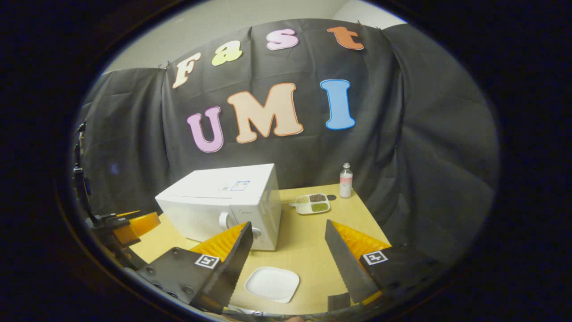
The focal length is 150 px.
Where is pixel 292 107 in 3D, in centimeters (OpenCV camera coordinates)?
(2.7, -32.8, 66.8)

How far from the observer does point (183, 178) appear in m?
0.546

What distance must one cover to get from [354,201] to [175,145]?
1.265 meters

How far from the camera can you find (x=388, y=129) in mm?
668

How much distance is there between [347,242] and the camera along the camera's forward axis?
0.312ft

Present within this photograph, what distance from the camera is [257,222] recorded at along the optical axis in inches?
13.26

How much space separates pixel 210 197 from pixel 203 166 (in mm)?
626

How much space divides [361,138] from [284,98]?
0.477 meters

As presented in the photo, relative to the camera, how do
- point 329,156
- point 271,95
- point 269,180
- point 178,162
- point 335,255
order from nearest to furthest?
point 335,255 < point 269,180 < point 271,95 < point 329,156 < point 178,162

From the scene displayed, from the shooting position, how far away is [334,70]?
571mm

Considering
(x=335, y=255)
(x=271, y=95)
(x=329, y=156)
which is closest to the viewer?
(x=335, y=255)

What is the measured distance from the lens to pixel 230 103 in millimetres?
687

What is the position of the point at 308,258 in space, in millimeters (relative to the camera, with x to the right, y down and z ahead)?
(68, 337, 358)

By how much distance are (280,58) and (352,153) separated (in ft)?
2.385

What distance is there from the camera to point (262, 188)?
0.390m

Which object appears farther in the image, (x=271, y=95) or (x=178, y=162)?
(x=178, y=162)

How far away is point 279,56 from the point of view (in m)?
0.569

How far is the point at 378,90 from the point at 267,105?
634 mm

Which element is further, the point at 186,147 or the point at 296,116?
the point at 186,147

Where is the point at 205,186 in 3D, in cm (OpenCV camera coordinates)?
(-28.1, 8.8, 43.6)

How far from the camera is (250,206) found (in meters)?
0.320

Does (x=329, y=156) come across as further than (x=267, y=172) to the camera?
Yes

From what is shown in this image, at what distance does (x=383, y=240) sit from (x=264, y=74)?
987mm
